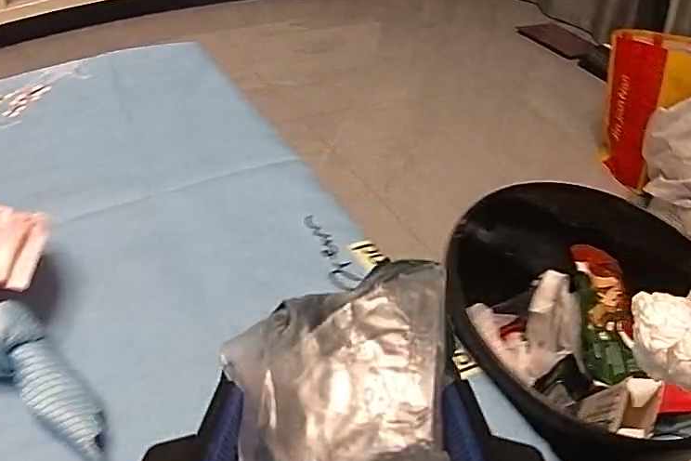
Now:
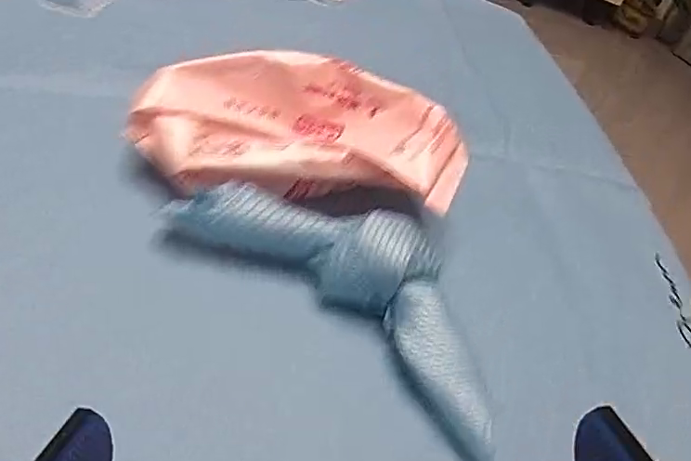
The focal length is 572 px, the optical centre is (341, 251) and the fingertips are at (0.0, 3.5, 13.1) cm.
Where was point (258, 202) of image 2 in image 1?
out of view
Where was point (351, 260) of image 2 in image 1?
out of view
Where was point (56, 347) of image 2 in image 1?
out of view
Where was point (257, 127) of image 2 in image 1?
out of view
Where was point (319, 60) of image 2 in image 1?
out of view
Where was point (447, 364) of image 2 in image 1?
[53, 401]
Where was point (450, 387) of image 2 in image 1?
[58, 417]
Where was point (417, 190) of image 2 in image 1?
[0, 281]
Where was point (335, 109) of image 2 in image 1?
out of view
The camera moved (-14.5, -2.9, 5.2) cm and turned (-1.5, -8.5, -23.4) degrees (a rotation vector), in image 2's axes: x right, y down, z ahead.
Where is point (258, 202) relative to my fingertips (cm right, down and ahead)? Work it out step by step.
Same point in image 1: out of view, so can't triangulate
Depth ≈ 20.5 cm
Right of the camera = (x − centre x) × depth / focal length = (258 − 341) × 20.5 / 572 = -3.0 cm
Down from the camera = (y − centre y) × depth / focal length = (202 − 251) × 20.5 / 572 = -1.8 cm
From the fingertips = (right, down, depth) − fingertips = (-3.0, -1.8, 20.5) − (0.0, 3.5, 13.1) = (-3.0, -5.3, 7.4) cm
Between the fingers? no
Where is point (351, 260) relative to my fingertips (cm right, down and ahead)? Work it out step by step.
Same point in image 1: out of view, so can't triangulate
Depth ≈ 20.2 cm
Right of the camera = (x − centre x) × depth / focal length = (351 − 341) × 20.2 / 572 = 0.4 cm
Down from the camera = (y − centre y) × depth / focal length = (260 − 251) × 20.2 / 572 = 0.3 cm
From the fingertips = (right, down, depth) − fingertips = (0.4, 0.3, 20.2) − (0.0, 3.5, 13.1) = (0.4, -3.2, 7.1) cm
Between the fingers? no
